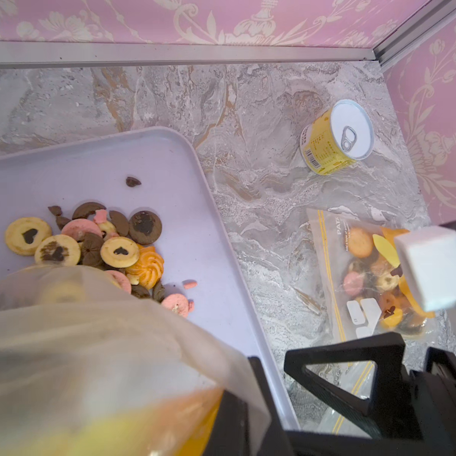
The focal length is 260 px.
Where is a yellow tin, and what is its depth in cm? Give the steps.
Position in the image: (337, 140)
Opposite edges: (324, 112), (348, 165)
Apparent span = √((348 − 324)² + (165 − 112)²) = 58 px
True span ≈ 6.9 cm
Distance = focal length × true span / apparent span = 260 × 6.9 / 58 = 30.9 cm
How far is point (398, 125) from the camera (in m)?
0.474
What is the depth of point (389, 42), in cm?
49.1
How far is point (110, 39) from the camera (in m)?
0.279
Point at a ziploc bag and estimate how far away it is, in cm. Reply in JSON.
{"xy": [370, 301], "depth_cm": 34.1}
